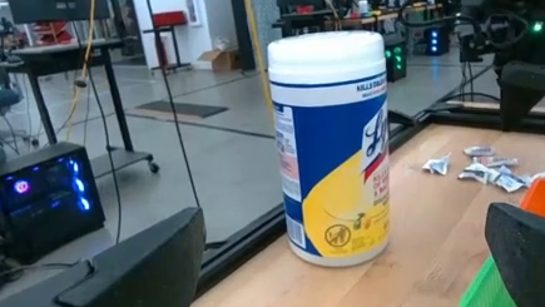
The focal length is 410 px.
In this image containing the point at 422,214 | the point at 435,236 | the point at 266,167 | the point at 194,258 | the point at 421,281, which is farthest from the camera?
the point at 266,167

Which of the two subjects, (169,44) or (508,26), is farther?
(169,44)

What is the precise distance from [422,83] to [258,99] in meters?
1.56

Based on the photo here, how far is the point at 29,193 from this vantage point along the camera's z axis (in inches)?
70.66

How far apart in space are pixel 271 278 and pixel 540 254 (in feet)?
1.08

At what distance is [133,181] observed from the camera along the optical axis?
2.50 m

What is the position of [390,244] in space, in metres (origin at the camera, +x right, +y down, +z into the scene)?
(0.122, 0.095, 0.412)

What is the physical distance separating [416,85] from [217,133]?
1780 mm

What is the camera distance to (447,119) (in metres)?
0.75

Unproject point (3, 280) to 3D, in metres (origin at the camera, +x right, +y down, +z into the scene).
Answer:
(-1.069, 0.505, 1.702)

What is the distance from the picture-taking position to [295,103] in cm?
32.4

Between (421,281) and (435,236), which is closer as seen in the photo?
(421,281)

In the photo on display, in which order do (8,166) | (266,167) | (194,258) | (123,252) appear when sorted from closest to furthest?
(123,252), (194,258), (8,166), (266,167)

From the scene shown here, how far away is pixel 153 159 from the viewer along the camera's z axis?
9.053 ft

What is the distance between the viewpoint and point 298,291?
366 mm

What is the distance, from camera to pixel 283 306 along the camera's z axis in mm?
352

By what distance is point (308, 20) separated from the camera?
12.682 ft

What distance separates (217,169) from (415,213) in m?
2.10

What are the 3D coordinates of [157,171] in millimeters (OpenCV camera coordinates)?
(-712, 109, 2599)

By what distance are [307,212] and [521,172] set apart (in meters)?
0.35

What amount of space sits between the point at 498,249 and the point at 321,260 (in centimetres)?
29.5

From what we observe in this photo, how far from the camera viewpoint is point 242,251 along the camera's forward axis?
0.42 m

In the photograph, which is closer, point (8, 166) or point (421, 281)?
point (421, 281)
